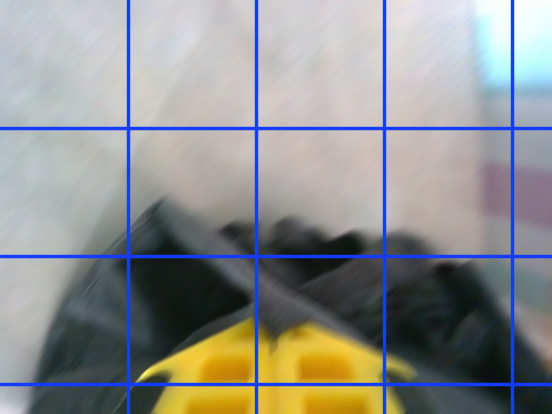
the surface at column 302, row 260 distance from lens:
248 millimeters
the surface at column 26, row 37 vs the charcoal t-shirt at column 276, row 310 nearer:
the charcoal t-shirt at column 276, row 310
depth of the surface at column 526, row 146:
374 millimeters
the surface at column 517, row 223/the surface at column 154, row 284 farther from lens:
the surface at column 517, row 223
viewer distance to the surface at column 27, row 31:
149 millimeters
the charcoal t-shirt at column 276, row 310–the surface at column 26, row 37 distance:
164 millimeters
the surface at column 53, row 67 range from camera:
157 millimeters
